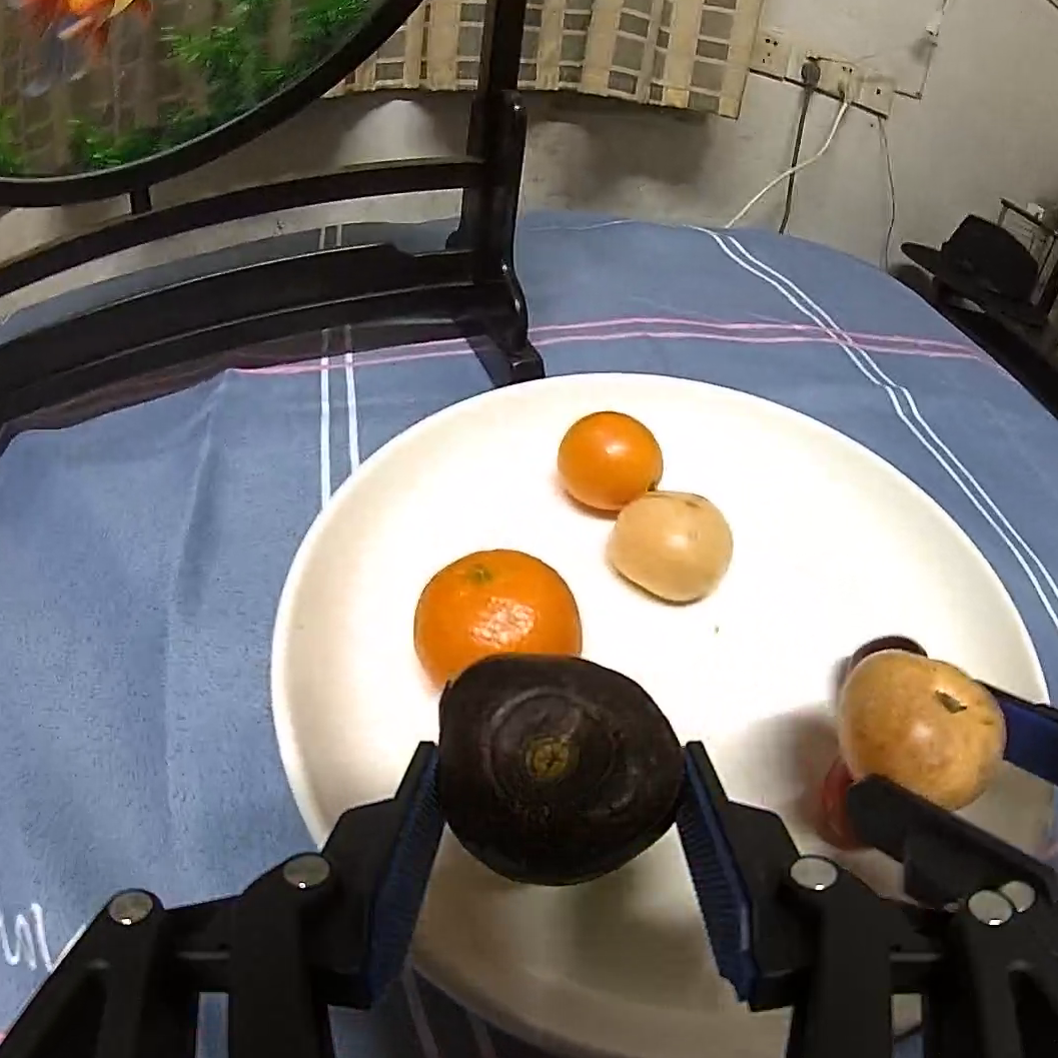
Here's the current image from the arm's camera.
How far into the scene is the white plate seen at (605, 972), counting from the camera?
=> 13 centimeters
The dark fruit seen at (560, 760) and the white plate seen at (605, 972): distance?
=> 7 centimeters
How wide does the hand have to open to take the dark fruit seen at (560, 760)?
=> 4 centimeters
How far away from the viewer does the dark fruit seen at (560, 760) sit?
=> 11 centimeters
